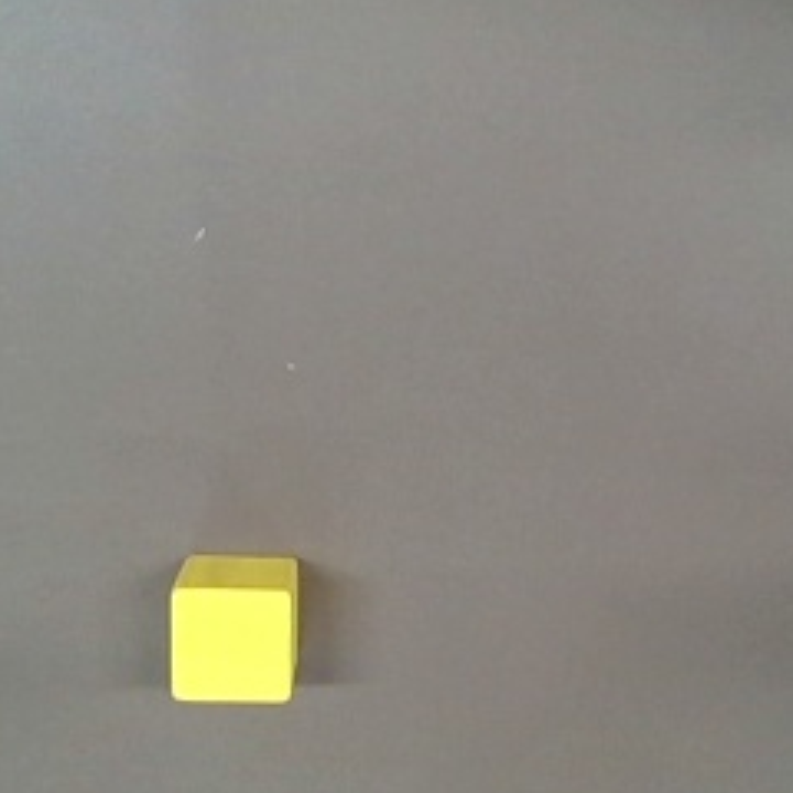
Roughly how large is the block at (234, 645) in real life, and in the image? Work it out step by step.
Actual span ≈ 6.2 cm
Opposite edges: (234, 556), (234, 702)
Apparent span = 702 − 556 = 146 px
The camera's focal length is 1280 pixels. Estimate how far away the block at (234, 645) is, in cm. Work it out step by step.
Distance from the camera = focal length × actual span / apparent span = 1280 × 6.2 / 146 = 54.4 cm
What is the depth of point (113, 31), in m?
0.530
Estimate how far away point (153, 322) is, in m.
0.553
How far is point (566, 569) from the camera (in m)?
0.573
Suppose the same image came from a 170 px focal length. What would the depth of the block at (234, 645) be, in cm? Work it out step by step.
Distance from the camera = focal length × actual span / apparent span = 170 × 6.2 / 146 = 7.2 cm
